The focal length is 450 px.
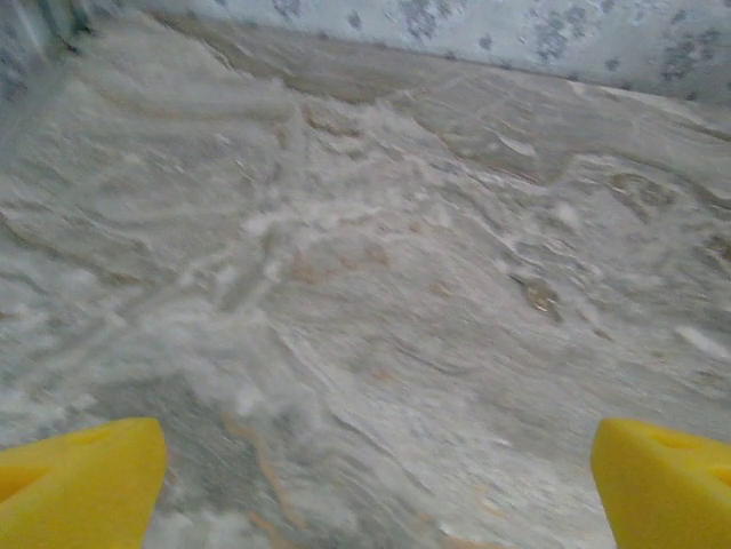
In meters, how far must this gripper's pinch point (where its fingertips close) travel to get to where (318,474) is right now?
0.119

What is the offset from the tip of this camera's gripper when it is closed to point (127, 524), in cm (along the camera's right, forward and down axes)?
(-4.6, -1.1, 1.2)

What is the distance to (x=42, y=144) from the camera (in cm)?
28.0

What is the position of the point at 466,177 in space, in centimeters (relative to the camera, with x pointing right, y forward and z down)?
(7.2, 31.2, -6.7)

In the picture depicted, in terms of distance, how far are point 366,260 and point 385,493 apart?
0.125m

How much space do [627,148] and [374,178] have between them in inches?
8.42

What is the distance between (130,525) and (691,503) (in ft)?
0.311

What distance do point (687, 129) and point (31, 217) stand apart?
0.490m

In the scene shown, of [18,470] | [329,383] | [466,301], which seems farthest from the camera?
[466,301]

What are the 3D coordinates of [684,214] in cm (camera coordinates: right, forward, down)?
(23.3, 32.0, -4.3)

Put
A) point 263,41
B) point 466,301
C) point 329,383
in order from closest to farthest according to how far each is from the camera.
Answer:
point 329,383, point 466,301, point 263,41

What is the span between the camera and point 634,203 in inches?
12.62

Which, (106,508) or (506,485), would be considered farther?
(506,485)

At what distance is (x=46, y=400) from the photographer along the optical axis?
0.199 m

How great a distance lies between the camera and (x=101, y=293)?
0.756 feet

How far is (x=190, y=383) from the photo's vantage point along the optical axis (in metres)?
0.212

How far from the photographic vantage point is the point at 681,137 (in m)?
0.371

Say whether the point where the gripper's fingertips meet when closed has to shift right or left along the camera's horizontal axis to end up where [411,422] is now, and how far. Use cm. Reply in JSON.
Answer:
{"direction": "right", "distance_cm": 2.2}

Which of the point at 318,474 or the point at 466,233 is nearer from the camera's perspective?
the point at 318,474

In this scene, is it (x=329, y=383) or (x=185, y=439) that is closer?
(x=185, y=439)

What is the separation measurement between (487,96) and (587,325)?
0.687 ft

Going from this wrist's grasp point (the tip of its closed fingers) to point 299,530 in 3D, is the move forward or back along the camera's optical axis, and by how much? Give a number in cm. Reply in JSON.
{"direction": "forward", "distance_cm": 9.2}

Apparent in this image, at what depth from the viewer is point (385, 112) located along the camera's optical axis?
0.339m

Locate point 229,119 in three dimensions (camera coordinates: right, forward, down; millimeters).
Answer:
(-94, 314, -109)

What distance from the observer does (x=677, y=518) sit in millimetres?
69

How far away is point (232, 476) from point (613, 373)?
0.203 metres

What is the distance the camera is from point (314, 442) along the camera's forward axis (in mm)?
205
